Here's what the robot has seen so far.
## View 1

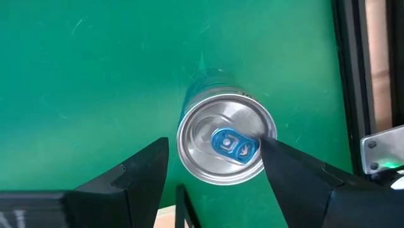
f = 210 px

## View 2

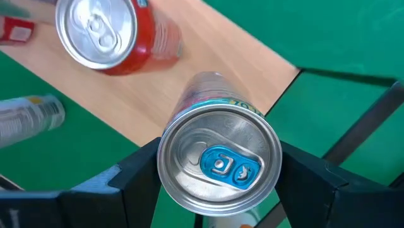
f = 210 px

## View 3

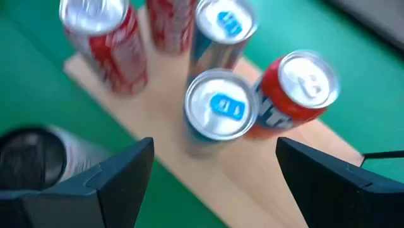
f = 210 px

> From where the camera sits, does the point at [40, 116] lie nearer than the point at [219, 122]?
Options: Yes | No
No
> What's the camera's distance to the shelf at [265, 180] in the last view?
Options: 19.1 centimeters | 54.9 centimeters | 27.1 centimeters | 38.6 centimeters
27.1 centimeters
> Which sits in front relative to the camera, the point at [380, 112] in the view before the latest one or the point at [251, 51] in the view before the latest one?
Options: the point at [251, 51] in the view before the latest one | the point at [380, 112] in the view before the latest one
the point at [380, 112] in the view before the latest one
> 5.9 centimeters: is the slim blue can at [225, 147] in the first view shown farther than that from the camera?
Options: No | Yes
Yes
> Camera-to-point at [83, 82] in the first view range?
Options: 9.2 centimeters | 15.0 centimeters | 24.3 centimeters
24.3 centimeters
